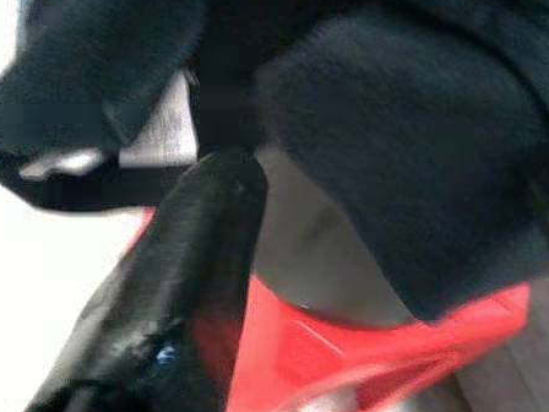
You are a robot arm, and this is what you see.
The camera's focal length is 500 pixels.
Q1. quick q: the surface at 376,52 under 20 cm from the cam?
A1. yes

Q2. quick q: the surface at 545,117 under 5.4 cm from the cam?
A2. no

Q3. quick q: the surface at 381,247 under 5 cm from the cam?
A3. no

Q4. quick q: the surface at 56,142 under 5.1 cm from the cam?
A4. no

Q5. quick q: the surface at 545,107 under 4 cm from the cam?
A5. no

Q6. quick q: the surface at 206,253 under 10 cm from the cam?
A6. yes

